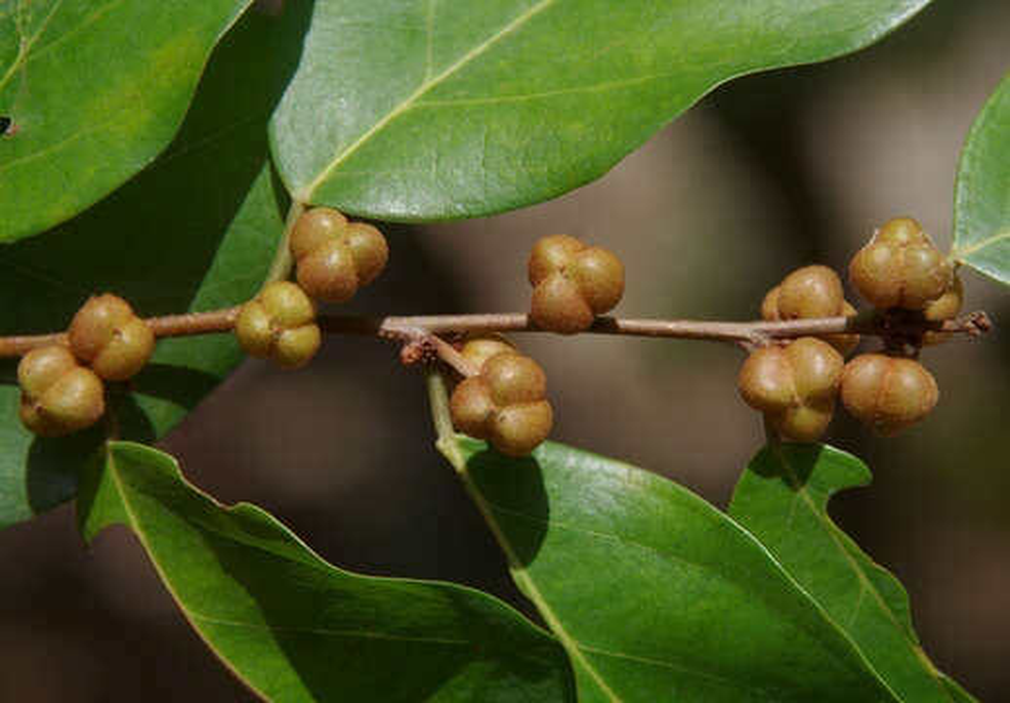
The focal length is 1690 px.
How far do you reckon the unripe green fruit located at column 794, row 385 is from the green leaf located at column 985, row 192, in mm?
About 28mm.
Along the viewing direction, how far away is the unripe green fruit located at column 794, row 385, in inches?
About 6.1in from the camera.
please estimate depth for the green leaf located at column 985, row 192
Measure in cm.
The camera is 16.4cm from the green leaf located at column 985, row 192.
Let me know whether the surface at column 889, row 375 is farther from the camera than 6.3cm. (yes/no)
yes
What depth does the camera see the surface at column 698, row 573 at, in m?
Somewhere near 0.155m.
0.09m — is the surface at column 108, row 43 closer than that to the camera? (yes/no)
no
